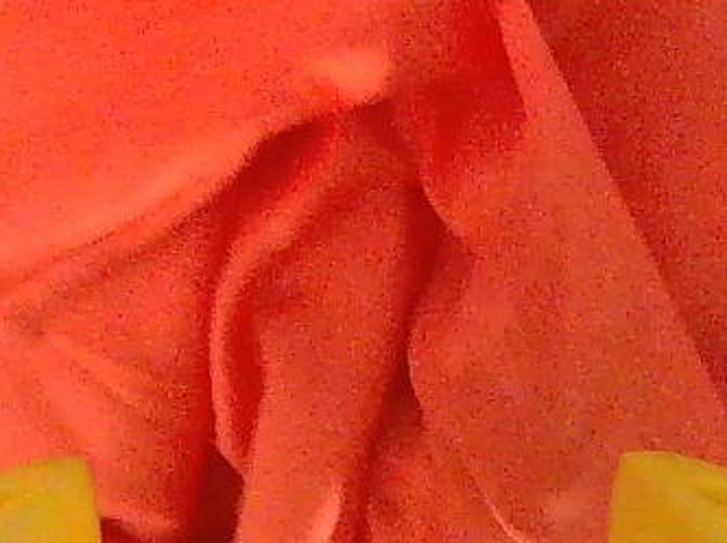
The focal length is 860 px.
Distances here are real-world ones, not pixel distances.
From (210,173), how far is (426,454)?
55mm

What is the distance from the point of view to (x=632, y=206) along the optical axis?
0.129m

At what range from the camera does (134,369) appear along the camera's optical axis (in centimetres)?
14.4

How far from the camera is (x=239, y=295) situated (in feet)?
0.441

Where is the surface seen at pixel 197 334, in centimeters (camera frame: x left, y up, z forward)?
(2.7, -1.0, 14.2)

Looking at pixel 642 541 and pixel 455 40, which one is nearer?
pixel 642 541

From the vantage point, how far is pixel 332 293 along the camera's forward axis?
0.437 ft

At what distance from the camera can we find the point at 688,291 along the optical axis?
13.1cm

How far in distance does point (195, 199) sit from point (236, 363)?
27mm

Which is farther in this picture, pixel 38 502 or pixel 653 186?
pixel 653 186

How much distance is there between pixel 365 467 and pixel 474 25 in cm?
6.9

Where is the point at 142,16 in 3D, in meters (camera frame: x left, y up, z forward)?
(0.035, 0.041, 0.133)

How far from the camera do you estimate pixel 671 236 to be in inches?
5.08

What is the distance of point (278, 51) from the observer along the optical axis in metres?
0.128

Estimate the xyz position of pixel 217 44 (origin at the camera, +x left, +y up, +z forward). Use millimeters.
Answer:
(23, 36, 132)

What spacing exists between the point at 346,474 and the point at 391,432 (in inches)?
0.41

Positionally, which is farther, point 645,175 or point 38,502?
point 645,175

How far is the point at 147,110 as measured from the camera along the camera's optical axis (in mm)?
137

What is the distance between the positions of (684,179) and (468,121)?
3.3 cm

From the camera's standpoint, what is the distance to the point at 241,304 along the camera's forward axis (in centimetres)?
13.5

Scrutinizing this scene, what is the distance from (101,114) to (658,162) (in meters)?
0.089
